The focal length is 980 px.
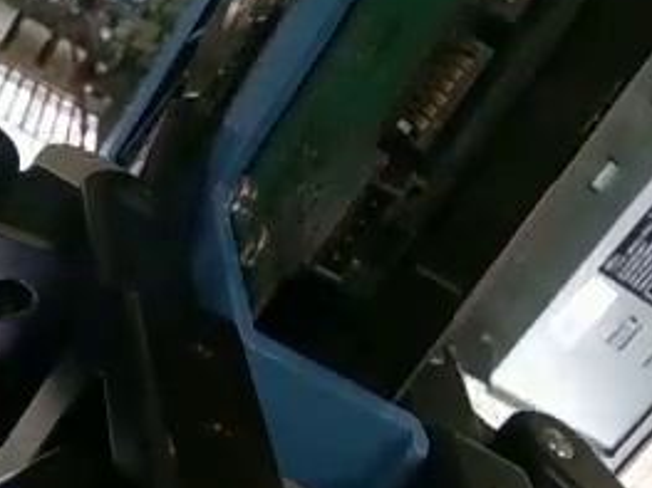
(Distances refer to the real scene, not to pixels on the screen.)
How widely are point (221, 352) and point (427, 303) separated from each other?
3.3cm

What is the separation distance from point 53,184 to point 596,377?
1.021 feet

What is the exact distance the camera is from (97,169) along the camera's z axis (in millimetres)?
118

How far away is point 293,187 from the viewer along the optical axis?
12.3cm

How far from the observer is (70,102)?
0.425 m

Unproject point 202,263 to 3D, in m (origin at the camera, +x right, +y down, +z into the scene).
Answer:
(-0.015, 0.002, 0.114)

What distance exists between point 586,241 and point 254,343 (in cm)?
28.8

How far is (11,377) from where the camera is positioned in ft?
0.335

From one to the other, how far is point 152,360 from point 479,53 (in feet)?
0.172

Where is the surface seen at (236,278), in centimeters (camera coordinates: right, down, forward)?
(-1.0, 0.4, 11.1)

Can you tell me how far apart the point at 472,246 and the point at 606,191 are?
0.912 ft

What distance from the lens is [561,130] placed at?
11.2 cm

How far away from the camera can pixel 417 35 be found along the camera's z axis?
0.375 ft

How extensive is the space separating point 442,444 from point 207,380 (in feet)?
0.101

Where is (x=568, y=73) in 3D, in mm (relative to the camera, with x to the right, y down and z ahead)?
(26, -19, 111)

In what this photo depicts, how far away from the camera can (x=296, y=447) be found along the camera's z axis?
4.14 inches

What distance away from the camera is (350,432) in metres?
0.105

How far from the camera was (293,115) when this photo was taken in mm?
129
